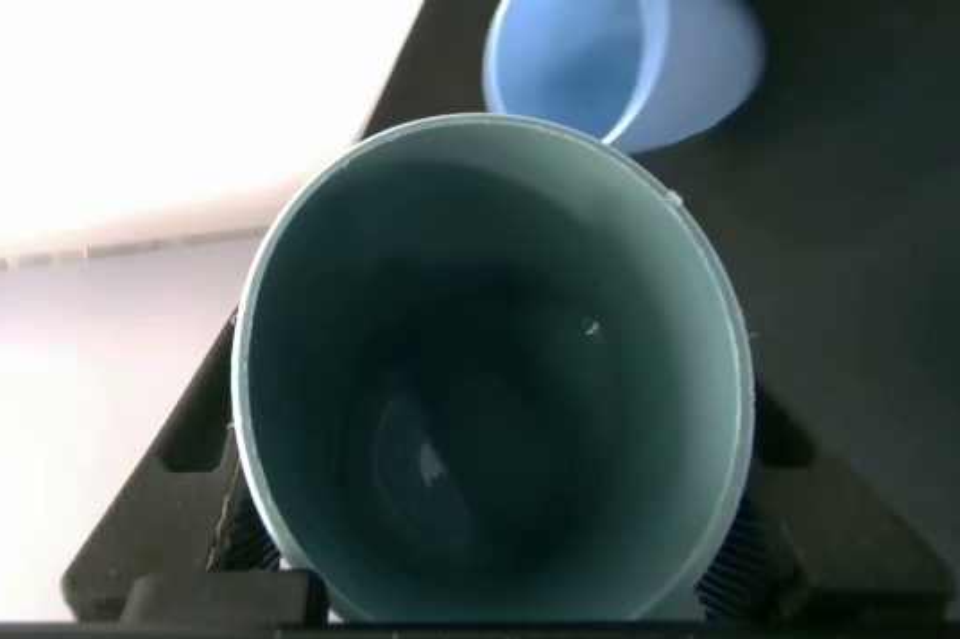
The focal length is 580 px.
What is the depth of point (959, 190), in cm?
20.5
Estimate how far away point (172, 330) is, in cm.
53.7
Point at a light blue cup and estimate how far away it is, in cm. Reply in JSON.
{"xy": [642, 97], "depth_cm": 19.3}
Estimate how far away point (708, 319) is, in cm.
8.6
